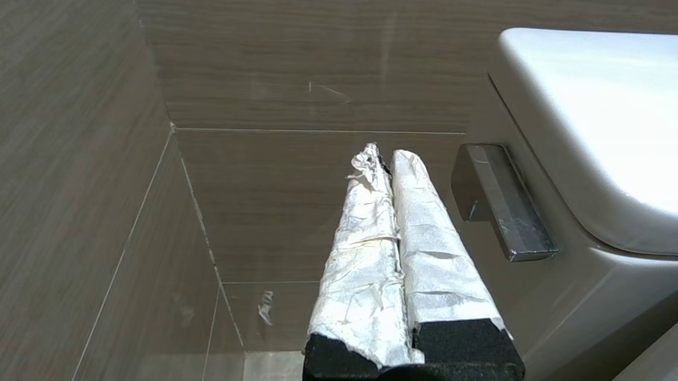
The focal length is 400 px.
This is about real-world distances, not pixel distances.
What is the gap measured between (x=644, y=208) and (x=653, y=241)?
0.019 meters

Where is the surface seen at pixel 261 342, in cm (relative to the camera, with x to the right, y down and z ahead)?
(-16.0, 31.6, 82.6)

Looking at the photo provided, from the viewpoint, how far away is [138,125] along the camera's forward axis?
1.180ft

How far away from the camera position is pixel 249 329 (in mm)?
782

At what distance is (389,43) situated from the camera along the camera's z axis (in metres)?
0.381

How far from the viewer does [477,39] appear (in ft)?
1.265

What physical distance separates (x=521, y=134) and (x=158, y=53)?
0.317 m

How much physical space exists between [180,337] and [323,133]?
0.290 metres

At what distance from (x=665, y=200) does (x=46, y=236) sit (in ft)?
1.039

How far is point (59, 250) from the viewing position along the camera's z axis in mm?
248

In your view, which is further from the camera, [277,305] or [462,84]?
[277,305]

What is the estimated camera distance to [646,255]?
0.573ft

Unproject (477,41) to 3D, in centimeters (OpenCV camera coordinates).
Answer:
(13.7, -14.7, 38.7)

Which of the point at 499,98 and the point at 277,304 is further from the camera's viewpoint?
the point at 277,304

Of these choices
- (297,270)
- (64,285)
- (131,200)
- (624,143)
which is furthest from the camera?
(297,270)

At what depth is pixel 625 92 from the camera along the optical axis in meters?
0.217

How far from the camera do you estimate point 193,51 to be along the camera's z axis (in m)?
0.368
